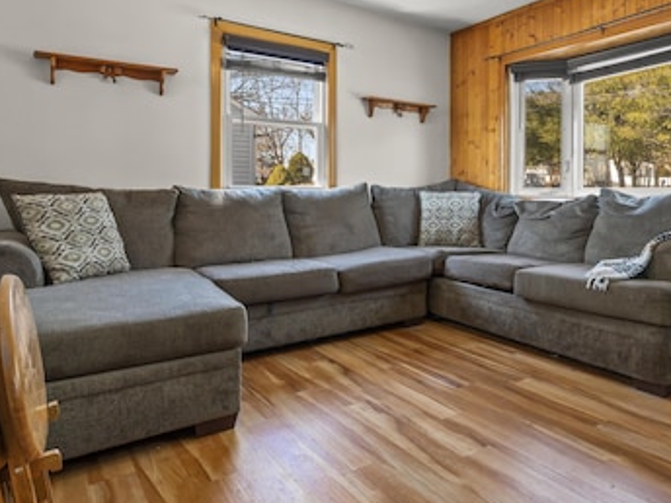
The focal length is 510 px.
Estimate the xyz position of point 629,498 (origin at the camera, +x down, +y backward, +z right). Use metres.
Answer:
(0.76, -1.47, 0.90)

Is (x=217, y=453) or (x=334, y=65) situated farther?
(x=334, y=65)

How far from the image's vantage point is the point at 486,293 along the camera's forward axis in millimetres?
3189

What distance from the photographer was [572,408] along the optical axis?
2112 millimetres

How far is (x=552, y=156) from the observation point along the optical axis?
413 centimetres

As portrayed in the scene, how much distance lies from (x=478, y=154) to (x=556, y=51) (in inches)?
46.1

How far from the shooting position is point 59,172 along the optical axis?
11.6 ft

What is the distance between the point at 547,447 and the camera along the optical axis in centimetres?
182

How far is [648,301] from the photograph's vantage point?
2130 mm

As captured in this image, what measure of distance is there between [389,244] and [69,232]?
84.4 inches

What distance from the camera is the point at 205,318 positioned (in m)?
2.13

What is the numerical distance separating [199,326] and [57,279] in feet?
3.54

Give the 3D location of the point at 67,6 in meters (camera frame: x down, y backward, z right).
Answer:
(-1.52, -3.45, -1.59)

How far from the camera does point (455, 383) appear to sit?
2.49 m

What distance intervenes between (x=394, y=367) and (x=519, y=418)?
834 mm

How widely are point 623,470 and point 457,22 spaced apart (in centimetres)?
412

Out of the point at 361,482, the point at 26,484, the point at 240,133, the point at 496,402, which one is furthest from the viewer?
the point at 240,133

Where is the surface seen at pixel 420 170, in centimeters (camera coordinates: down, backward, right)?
(-79, -482, 85)

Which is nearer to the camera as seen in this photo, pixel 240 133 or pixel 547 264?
pixel 547 264

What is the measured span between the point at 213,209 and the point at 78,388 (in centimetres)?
174

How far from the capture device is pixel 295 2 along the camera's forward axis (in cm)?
405

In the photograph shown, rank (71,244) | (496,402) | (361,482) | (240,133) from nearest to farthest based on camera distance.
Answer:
(361,482)
(496,402)
(71,244)
(240,133)

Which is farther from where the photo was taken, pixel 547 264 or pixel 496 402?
pixel 547 264
